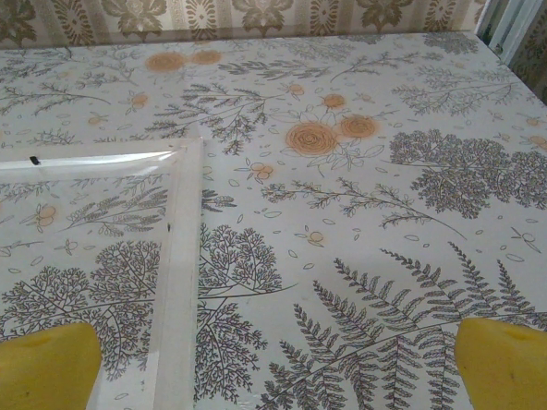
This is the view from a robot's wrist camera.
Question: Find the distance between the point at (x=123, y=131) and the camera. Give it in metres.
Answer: 0.288

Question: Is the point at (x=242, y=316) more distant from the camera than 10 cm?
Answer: Yes

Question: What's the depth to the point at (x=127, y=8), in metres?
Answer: 0.391

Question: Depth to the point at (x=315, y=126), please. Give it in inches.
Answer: 11.5

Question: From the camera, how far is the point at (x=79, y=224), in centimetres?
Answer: 22.8

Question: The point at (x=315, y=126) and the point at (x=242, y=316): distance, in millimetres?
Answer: 167

